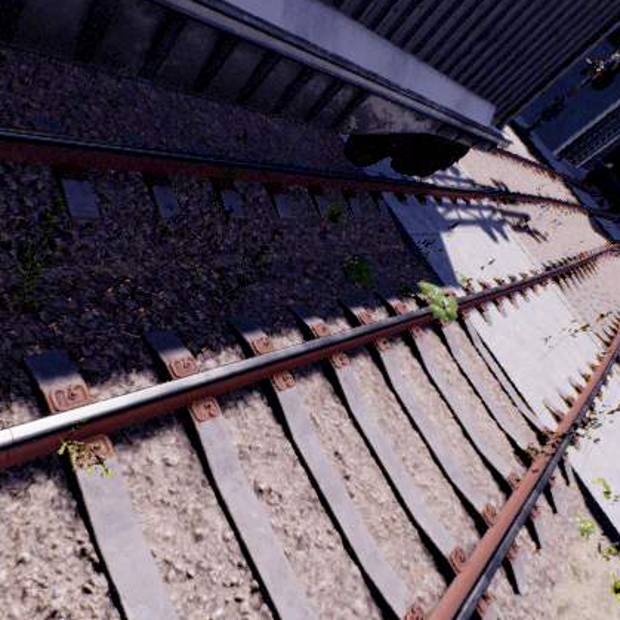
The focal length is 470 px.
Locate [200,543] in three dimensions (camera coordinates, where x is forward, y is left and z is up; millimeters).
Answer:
(2561, 617, -1307)

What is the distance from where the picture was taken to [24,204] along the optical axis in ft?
9.96

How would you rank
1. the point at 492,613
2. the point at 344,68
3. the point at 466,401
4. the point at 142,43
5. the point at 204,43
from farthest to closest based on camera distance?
the point at 466,401 > the point at 344,68 > the point at 492,613 > the point at 204,43 > the point at 142,43

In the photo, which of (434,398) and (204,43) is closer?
(204,43)

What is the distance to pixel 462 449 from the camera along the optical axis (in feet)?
16.0

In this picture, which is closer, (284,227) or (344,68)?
(344,68)

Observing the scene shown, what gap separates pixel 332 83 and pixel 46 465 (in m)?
3.87

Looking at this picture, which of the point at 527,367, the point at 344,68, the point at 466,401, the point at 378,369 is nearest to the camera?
the point at 344,68

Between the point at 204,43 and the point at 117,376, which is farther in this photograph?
the point at 204,43

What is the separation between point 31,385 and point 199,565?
1322 mm

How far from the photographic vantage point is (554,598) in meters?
4.61

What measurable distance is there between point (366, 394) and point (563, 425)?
3.72 meters

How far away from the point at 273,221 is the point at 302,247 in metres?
0.44

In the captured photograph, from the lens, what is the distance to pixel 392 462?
155 inches

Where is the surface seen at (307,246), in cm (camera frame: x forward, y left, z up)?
(526, 5, 69)

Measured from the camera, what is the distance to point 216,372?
291cm

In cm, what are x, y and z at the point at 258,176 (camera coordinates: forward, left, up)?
(502, 56, 140)

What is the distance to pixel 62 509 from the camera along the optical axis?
2.19m

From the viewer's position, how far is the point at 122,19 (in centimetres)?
280

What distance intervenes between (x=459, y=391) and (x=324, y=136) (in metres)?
4.14

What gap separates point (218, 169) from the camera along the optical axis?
4540mm

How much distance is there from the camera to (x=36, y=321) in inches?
105

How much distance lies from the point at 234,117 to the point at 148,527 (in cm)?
470
